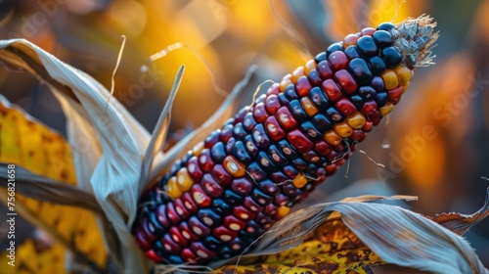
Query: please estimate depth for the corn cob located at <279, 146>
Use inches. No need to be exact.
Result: 15 inches.
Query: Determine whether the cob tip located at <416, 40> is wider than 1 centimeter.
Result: Yes.
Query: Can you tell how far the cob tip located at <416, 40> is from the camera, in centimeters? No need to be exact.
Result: 36 centimeters.
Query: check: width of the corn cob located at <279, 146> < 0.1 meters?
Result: Yes.
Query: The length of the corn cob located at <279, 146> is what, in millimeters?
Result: 170 millimeters.
